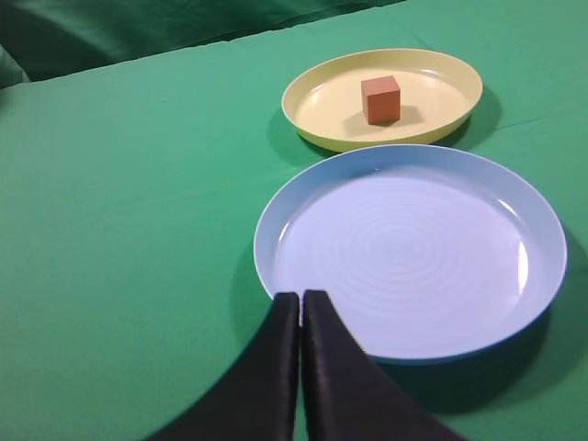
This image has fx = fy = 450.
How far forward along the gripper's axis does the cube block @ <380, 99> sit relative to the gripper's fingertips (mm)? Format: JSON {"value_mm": 345}
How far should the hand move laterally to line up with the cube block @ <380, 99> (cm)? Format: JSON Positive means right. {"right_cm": 7.9}
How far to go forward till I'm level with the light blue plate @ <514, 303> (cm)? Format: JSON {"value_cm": 13.1}
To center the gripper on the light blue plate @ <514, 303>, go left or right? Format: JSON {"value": "right"}
